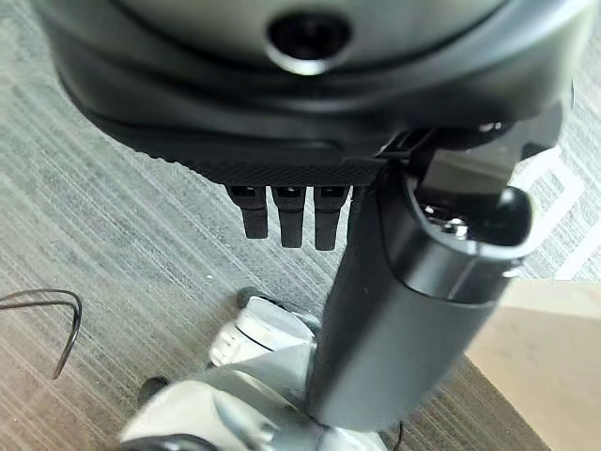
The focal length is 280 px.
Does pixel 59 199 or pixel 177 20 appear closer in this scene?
pixel 177 20

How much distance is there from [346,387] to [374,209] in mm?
58

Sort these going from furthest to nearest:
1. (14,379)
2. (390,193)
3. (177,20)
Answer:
(14,379)
(390,193)
(177,20)

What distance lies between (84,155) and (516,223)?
0.770 meters

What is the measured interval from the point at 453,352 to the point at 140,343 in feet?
2.331

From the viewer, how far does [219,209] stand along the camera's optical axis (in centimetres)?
62.9

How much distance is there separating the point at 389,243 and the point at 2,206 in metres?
0.839

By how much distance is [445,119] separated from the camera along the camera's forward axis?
0.048m

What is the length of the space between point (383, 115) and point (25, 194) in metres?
0.814

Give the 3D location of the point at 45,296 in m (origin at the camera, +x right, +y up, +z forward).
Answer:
(-0.560, -0.125, 0.590)

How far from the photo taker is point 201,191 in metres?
0.625

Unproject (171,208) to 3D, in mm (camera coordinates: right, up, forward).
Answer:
(-309, 61, 617)

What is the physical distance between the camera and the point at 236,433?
0.139 metres

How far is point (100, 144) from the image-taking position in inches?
23.69

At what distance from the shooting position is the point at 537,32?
0.121ft

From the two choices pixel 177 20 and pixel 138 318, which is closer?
pixel 177 20

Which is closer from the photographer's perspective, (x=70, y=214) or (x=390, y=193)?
(x=390, y=193)

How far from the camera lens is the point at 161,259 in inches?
24.28

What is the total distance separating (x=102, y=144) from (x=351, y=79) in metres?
0.739

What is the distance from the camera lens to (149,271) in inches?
24.19

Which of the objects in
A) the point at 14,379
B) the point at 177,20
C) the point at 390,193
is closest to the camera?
the point at 177,20

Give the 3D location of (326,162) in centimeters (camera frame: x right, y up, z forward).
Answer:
(0.3, 1.5, 5.8)

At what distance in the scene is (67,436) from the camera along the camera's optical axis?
60.7cm
